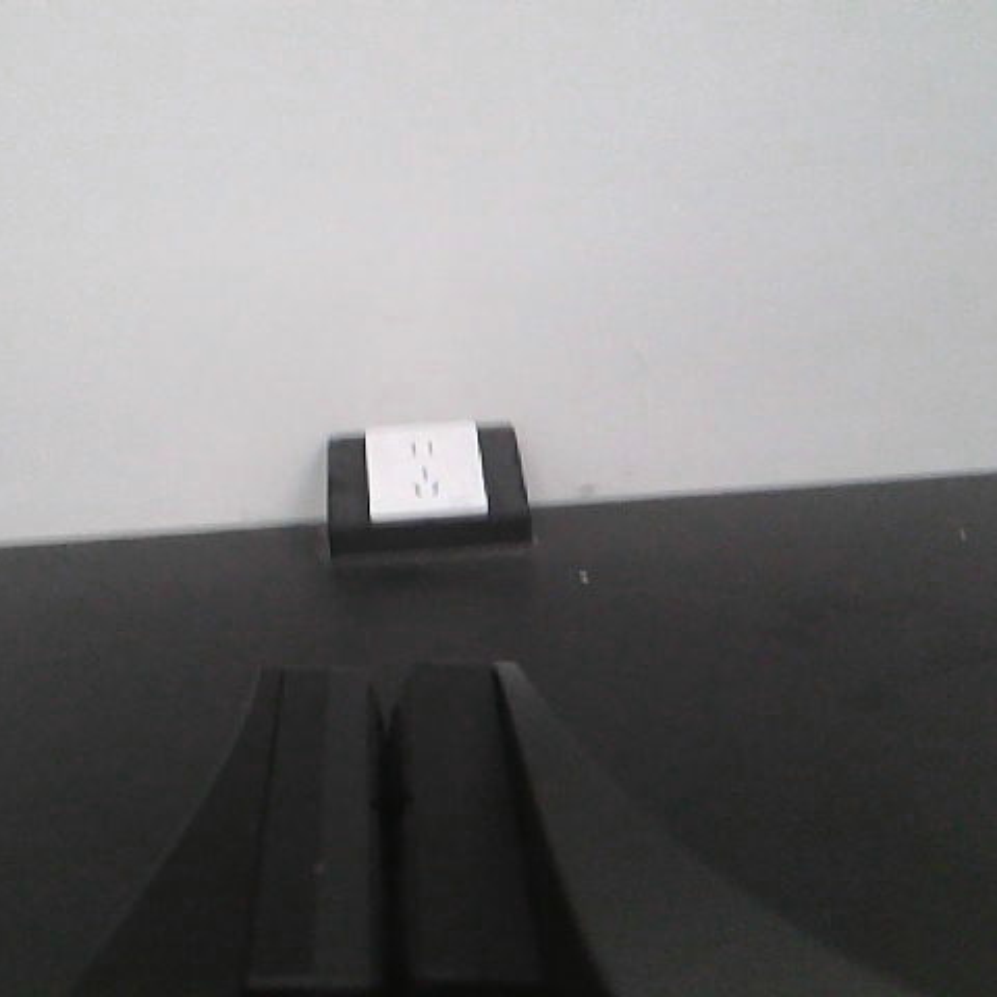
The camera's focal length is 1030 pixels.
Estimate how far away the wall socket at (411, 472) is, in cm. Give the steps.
Actual size ≈ 8.3 cm
Endpoints: (368, 476), (482, 467)
Size in pixels = √((482 − 368)² + (476 − 467)²) = 114 px
Depth = focal length × actual size ÷ size in pixels = 1030 × 8.3 ÷ 114 = 75.0 cm
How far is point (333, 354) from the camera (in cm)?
79.1
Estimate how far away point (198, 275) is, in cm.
77.3
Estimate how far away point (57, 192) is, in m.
0.755
